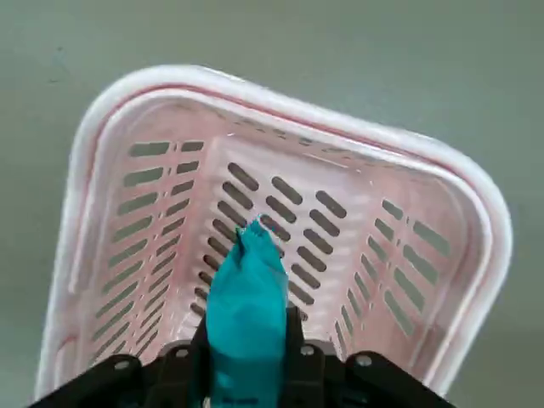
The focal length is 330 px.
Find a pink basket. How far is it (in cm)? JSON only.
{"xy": [388, 223], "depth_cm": 24.7}
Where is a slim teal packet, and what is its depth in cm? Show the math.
Pixel: (246, 318)
Endpoints: (207, 313), (286, 315)
Apparent size = √((286 - 207)² + (315 - 313)²) = 79 px
Actual size ≈ 3.0 cm
Distance from the camera = focal length × actual size / apparent size = 330 × 3.0 / 79 = 12.5 cm
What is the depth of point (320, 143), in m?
0.139
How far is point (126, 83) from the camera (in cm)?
13.7
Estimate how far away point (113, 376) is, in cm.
9.8
